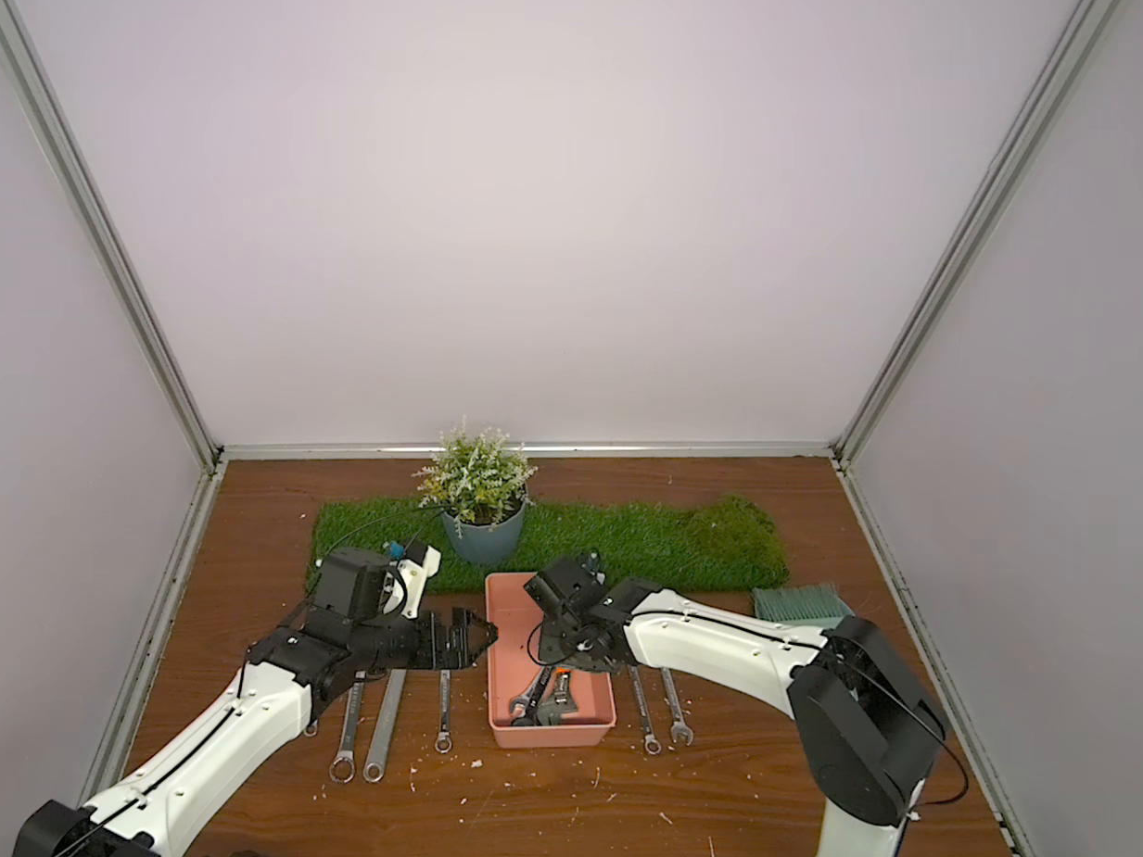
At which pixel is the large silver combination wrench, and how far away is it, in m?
(374, 769), 0.865 m
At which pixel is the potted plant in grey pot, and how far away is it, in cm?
(478, 478), 94.9 cm
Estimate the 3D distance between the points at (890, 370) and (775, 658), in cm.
79.3
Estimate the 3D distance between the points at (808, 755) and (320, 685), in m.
0.40
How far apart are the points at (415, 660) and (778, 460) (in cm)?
84.6
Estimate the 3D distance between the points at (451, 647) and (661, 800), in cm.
35.8
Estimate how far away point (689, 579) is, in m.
1.04
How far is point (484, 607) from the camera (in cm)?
92.5
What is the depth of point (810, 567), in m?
1.07
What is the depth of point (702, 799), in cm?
84.5
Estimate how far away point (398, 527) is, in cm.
111.1
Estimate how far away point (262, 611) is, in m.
1.03
